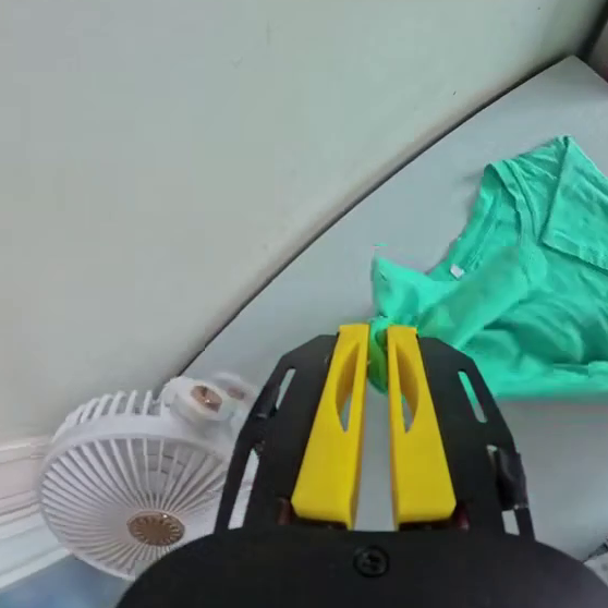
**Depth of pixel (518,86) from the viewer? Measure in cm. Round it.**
Approx. 31cm.

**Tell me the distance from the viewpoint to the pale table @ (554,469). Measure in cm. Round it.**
Approx. 24cm.

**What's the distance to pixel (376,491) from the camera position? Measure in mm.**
Approx. 306mm.

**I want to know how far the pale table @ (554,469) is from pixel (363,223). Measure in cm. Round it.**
Approx. 38cm.

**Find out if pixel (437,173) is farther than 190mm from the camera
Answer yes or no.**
Yes.

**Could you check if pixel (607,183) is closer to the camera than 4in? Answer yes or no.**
No.

